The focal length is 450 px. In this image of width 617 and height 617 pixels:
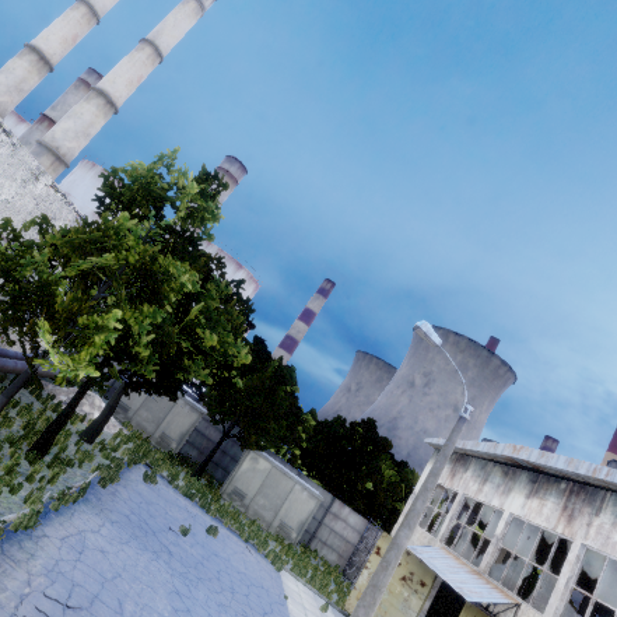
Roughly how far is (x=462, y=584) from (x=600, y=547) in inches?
202

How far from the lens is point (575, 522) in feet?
56.0

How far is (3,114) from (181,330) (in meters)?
31.4

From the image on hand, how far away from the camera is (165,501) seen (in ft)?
66.0

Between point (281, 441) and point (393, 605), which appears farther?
point (281, 441)

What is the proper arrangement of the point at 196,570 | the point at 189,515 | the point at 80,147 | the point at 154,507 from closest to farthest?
the point at 196,570 < the point at 154,507 < the point at 189,515 < the point at 80,147

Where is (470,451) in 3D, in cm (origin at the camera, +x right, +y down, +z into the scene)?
(823, 726, 2507)

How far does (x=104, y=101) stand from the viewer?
32.9 meters

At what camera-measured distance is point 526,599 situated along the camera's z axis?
115 feet

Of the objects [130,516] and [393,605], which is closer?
[130,516]

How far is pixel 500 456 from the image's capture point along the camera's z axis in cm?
2251

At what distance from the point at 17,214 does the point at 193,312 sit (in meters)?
8.06

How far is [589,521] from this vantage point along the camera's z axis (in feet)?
54.5

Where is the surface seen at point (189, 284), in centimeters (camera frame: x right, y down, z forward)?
(-322, -67, 1164)

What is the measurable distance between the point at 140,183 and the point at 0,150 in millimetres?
5864

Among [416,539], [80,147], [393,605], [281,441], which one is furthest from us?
[80,147]

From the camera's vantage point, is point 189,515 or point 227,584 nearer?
point 227,584

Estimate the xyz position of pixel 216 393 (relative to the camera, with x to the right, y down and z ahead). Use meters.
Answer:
(-6.15, 5.39, 29.08)

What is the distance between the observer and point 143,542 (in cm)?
1480

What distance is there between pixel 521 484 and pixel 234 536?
1324 cm

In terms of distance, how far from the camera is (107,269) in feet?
36.2

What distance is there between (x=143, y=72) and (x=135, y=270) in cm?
3170

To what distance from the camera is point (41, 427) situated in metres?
16.4
